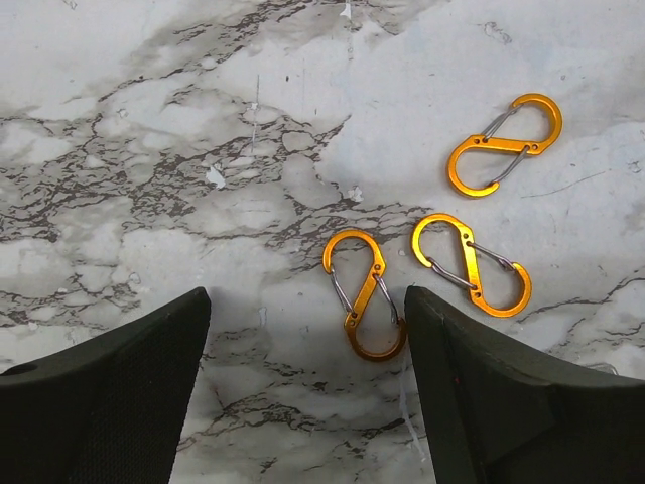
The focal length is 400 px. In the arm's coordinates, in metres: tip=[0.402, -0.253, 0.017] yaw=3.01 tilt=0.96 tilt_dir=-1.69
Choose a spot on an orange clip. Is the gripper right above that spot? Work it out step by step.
Orange clip: pixel (355, 310)
Going straight down, the gripper lands at: (307, 296)
Error right in the image ~ 0.019 m
Error up in the image ~ -0.006 m
Image right, in the arm's axes = (cos(yaw), sin(yaw)) = (cos(3.01), sin(3.01)) = (-0.991, 0.131)
Image up, in the arm's axes = (-sin(yaw), cos(yaw)) = (-0.131, -0.991)
Move = error right * image right + error up * image up = 0.019 * (-0.991, 0.131) + (-0.006) * (-0.131, -0.991) = (-0.018, 0.008) m
New position = tip + move = (0.402, -0.253) + (-0.018, 0.008) = (0.384, -0.245) m
Length of the move = sqrt((-0.018)**2 + 0.008**2) = 0.01970 m
Lined up (within 0.02 m)? 0.01970 < 0.02, so yes
